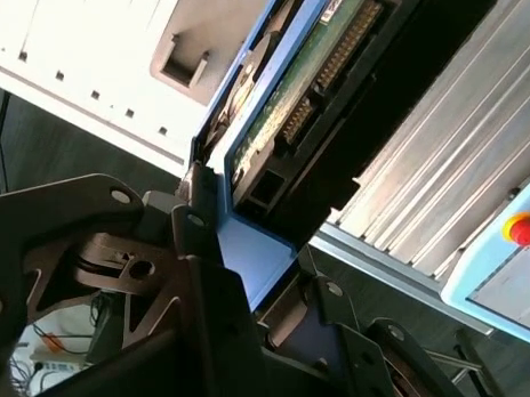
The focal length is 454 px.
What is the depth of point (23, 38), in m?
0.449
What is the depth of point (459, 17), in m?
0.098
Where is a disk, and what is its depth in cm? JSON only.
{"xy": [302, 80], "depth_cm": 12.0}
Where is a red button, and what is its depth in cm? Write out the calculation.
Pixel: (525, 230)
Edge pixels: (513, 215), (529, 245)
Span in the image = sqrt((529 - 513)**2 + (245 - 215)**2) = 34 px
True span ~ 3.7 cm
Depth = focal length * true span / span in the image = 454 * 3.7 / 34 = 49.4 cm
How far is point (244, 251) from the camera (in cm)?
13.0
